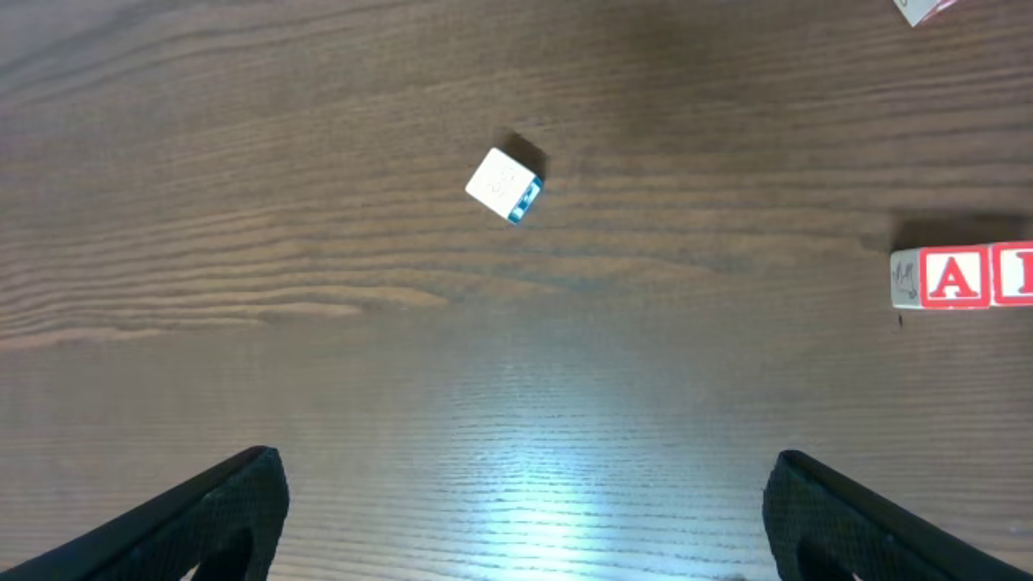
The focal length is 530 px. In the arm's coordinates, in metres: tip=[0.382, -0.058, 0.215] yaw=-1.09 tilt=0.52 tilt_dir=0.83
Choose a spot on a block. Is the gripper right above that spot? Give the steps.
Block: pixel (504, 186)
Spot straight below the gripper: (590, 358)
Gap right in the image ≈ -0.047 m
Gap up in the image ≈ 0.099 m
Image right, in the arm's axes = (cos(yaw), sin(yaw)) = (cos(-1.09), sin(-1.09)) = (0.462, -0.887)
Image up, in the arm's axes = (-sin(yaw), cos(yaw)) = (0.887, 0.462)
Move = gap right · image right + gap up · image up = -0.047 · (0.462, -0.887) + 0.099 · (0.887, 0.462) = (0.066, 0.087) m
Target = tip + move = (0.382, -0.058) + (0.066, 0.087) = (0.448, 0.029) m
Distance to move = √(0.066² + 0.087²) = 0.109 m
Lined up (within 0.02 m)? 0.109 ≥ 0.02, so no
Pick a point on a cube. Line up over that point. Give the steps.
Cube: pixel (1009, 273)
Spot straight below the gripper: (590, 358)
Gap right in the image ≈ 0.199 m
Gap up in the image ≈ 0.048 m
Image right, in the arm's axes = (cos(yaw), sin(yaw)) = (cos(-1.09), sin(-1.09)) = (0.462, -0.887)
Image up, in the arm's axes = (-sin(yaw), cos(yaw)) = (0.887, 0.462)
Move = gap right · image right + gap up · image up = 0.199 · (0.462, -0.887) + 0.048 · (0.887, 0.462) = (0.135, -0.154) m
Target = tip + move = (0.382, -0.058) + (0.135, -0.154) = (0.517, -0.212) m
Distance to move = √(0.135² + (-0.154)²) = 0.205 m
Lined up to begin with (within 0.02 m)? 0.205 ≥ 0.02, so no
